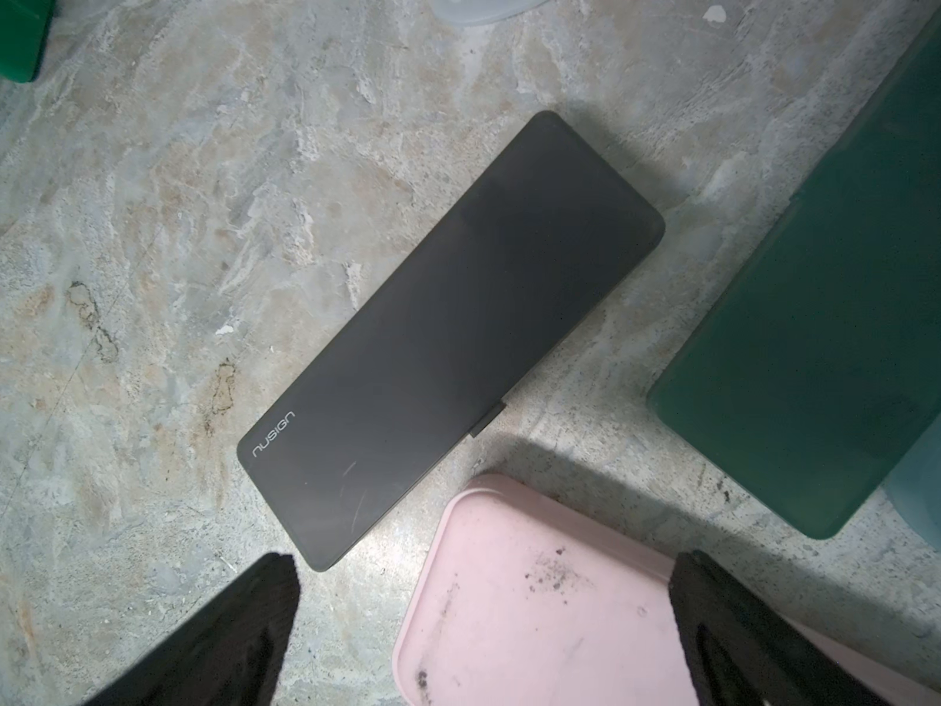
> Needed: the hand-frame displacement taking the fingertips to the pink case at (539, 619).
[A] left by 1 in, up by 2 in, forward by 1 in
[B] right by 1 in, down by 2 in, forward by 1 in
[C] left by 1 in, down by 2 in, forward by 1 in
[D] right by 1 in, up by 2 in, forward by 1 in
B
